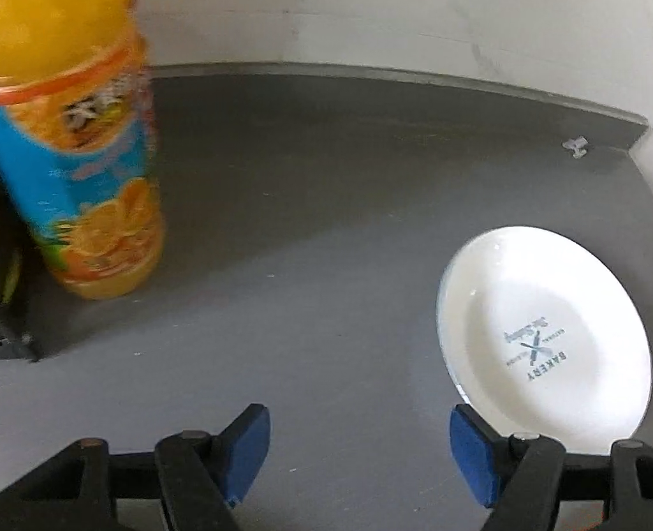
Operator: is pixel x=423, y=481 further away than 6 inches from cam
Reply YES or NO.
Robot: YES
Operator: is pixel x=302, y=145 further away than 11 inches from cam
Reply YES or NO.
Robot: YES
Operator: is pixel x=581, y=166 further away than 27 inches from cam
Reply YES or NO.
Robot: NO
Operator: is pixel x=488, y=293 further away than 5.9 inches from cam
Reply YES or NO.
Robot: YES
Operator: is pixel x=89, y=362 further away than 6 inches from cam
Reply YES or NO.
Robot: YES
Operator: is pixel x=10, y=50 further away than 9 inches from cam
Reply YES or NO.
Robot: NO
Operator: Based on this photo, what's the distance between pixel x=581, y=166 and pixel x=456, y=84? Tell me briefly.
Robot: I'd say 6.8 inches.
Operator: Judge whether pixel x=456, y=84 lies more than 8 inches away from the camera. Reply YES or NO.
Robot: YES
